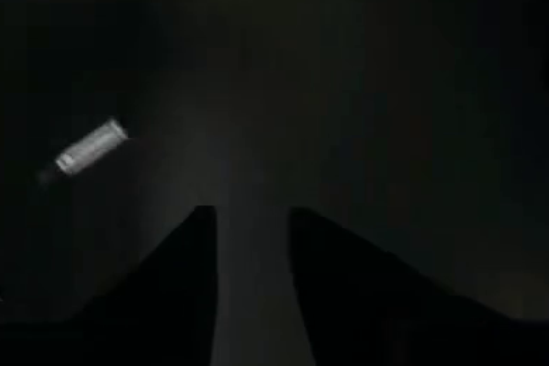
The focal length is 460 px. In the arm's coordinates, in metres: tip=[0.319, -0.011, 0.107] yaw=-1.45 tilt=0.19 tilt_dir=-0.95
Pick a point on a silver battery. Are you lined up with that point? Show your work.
Silver battery: pixel (87, 149)
Going straight down, the gripper lands at: (195, 131)
Offset right in the image ≈ -0.049 m
Offset up in the image ≈ -0.006 m
Image right, in the arm's axes = (cos(yaw), sin(yaw)) = (cos(-1.45), sin(-1.45)) = (0.121, -0.993)
Image up, in the arm's axes = (-sin(yaw), cos(yaw)) = (0.993, 0.121)
Move = offset right * image right + offset up * image up = -0.049 * (0.121, -0.993) + (-0.006) * (0.993, 0.121) = (-0.012, 0.048) m
New position = tip + move = (0.319, -0.011) + (-0.012, 0.048) = (0.307, 0.037) m
Length of the move = sqrt((-0.012)^2 + 0.048^2) = 0.049 m
Lined up (within 0.02 m)? 0.049 >= 0.02, so no
